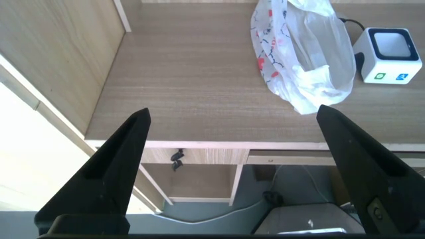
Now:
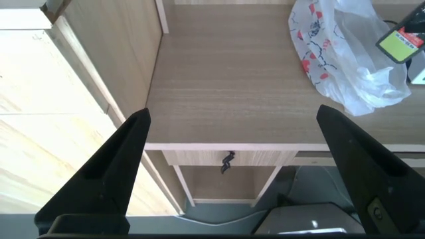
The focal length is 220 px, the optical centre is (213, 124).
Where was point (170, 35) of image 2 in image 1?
[132, 33]
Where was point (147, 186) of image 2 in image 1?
hidden
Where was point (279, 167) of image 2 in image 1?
[240, 166]
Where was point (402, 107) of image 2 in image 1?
[352, 105]
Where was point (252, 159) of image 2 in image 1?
[206, 157]
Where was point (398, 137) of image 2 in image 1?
hidden
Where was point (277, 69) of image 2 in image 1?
[233, 67]
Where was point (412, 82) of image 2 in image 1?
[365, 81]
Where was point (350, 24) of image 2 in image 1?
[311, 23]
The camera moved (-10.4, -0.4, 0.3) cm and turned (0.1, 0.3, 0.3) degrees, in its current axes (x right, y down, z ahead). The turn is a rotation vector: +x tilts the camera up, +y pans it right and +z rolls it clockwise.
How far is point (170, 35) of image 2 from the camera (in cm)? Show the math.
Same point in image 1: (132, 33)
Lens distortion: small
With the camera's turn undone = (132, 33) rotated by (-0.1, -0.3, -0.3) degrees = (130, 34)
Disparity in x = 130 - 170 = -40 px
Pixels from centre = 130 - 213 = -83 px
Depth = (focal length * move right - pixels from centre * move ahead) / disparity = (220 * (-10.4) - (-83) * 0.3) / (-40) = (-2288 - (-24.9)) / (-40) = -2263.1 / (-40) = 56.6 cm
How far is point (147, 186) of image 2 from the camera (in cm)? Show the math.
Same point in image 1: hidden, so can't triangulate
Estimated depth ~ 58.6 cm
